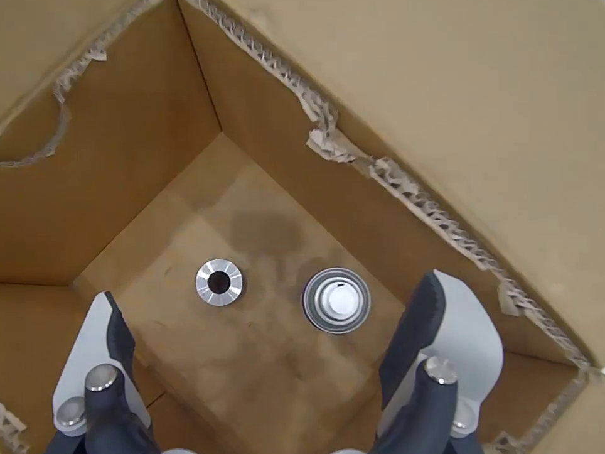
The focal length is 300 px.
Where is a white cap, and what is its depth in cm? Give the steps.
Location: (341, 297)
Endpoints: (320, 300), (360, 300)
Span in the image = 360 - 320 = 40 px
Physical span ~ 3.6 cm
Distance = focal length * physical span / span in the image = 300 * 3.6 / 40 = 27.0 cm
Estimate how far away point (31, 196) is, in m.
0.20
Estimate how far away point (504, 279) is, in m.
0.14
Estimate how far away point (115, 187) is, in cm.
25.2
